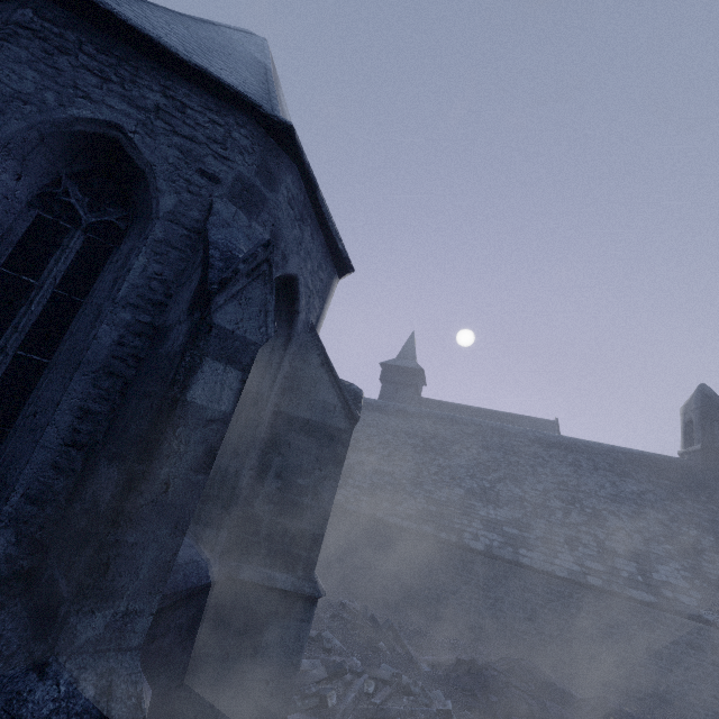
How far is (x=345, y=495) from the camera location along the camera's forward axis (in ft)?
49.2

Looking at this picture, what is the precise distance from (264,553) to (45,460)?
3266 millimetres

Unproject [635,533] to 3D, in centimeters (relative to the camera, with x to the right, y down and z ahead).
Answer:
(1039, 654, 1355)

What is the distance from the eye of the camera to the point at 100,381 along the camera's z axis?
10.00 feet

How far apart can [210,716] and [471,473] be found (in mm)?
13866

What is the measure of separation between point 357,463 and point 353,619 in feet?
24.5

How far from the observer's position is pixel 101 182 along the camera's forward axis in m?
3.79

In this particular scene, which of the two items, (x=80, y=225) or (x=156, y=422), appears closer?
(x=156, y=422)

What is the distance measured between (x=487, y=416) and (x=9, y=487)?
3320cm

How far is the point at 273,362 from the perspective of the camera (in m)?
5.44

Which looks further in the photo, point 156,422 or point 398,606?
point 398,606

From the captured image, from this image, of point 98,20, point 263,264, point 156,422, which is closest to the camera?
point 156,422

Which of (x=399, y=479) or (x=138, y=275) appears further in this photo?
(x=399, y=479)

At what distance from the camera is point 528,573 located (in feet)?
40.3

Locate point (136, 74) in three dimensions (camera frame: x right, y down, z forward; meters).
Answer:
(-2.28, -2.92, 3.68)

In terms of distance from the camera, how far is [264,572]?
16.4ft

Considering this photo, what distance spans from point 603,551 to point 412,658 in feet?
28.1

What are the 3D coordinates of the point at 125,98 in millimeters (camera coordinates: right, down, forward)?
(-2339, -2608, 3590)

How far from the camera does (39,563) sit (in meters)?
2.65

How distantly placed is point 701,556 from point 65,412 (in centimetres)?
1861

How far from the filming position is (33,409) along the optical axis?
10.1ft

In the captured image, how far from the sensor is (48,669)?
1954 mm

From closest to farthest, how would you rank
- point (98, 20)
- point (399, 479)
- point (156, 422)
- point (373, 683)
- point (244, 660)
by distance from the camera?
point (156, 422)
point (98, 20)
point (244, 660)
point (373, 683)
point (399, 479)
